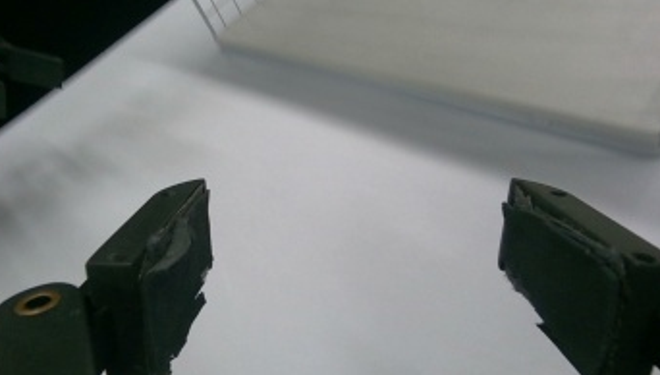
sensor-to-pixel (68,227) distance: 33.5 centimeters.
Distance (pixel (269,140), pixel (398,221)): 13.1 centimeters.
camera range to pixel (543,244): 8.6 centimeters.
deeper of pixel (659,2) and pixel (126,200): Pixel (126,200).
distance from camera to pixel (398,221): 24.2 centimeters.
